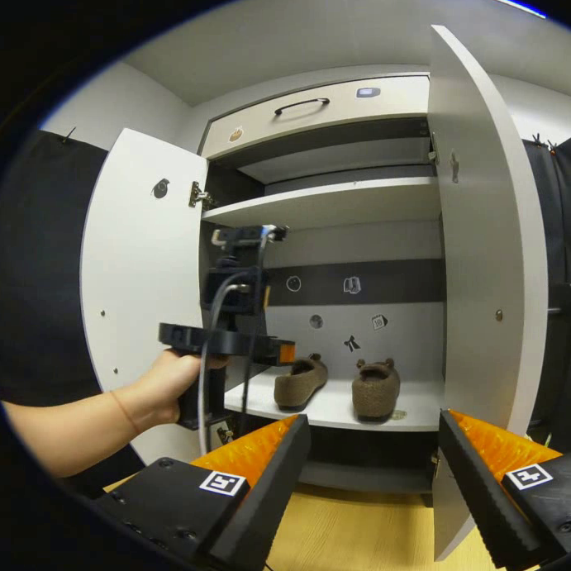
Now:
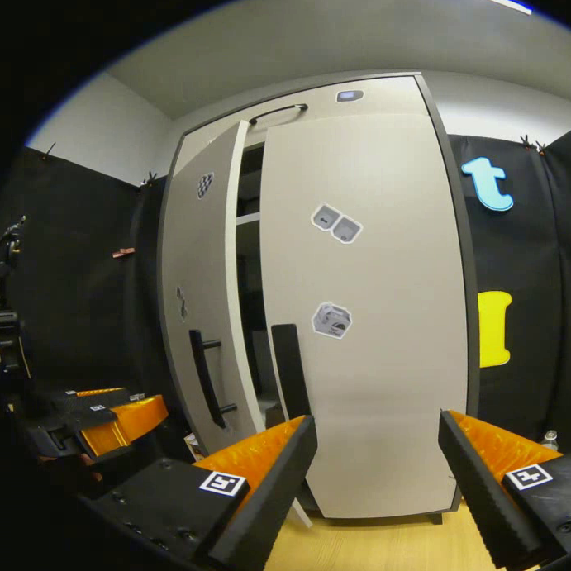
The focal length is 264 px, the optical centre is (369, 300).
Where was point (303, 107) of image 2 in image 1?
[325, 101]
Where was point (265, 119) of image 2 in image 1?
[290, 110]
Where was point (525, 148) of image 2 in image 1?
[536, 146]
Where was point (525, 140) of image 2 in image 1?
[536, 138]
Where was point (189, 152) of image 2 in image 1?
[216, 139]
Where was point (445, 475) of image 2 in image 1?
hidden
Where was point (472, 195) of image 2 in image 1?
hidden
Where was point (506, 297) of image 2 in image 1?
hidden
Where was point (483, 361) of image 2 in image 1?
hidden
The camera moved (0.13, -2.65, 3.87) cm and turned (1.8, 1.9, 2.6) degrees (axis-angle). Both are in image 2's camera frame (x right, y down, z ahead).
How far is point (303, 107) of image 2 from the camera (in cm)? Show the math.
Same point in image 1: (325, 101)
Lens distortion: too large to triangulate
Depth by eye: about 33.5 cm
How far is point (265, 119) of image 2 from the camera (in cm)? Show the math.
Same point in image 1: (290, 110)
Lens distortion: too large to triangulate
Depth by eye: about 35.0 cm
